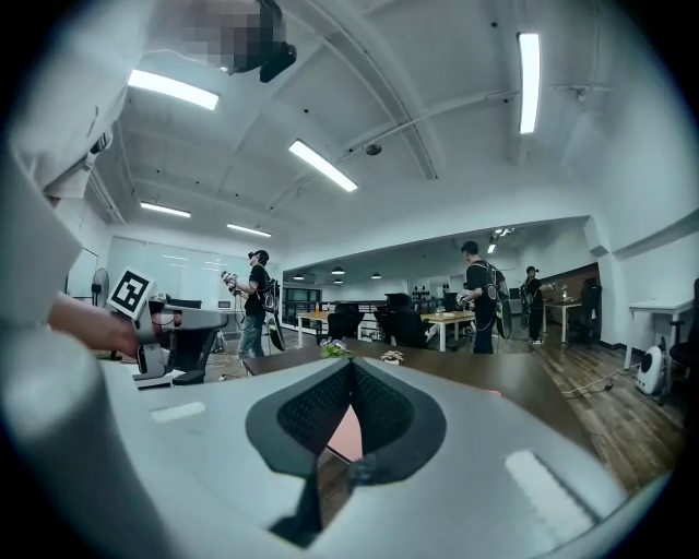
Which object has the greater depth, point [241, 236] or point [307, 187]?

point [241, 236]

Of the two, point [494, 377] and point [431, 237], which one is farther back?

point [431, 237]

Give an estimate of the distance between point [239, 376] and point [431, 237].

3.71 m

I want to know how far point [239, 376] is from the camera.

1.81 m

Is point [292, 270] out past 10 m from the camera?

no

